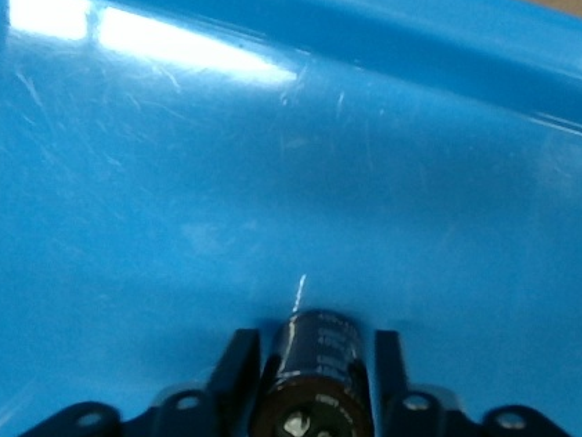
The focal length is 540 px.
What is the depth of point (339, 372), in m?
0.13
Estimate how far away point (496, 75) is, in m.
0.14
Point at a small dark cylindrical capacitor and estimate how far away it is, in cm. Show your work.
Location: (315, 401)
Opposite edges: (263, 384), (372, 418)
Span in the image = sqrt((372 - 263)^2 + (418 - 384)^2) = 114 px
Actual span: about 2.8 cm
Distance from the camera = focal length * actual span / span in the image = 540 * 2.8 / 114 = 13.3 cm
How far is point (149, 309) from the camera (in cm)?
16.4
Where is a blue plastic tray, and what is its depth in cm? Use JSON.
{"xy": [109, 188], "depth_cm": 15.9}
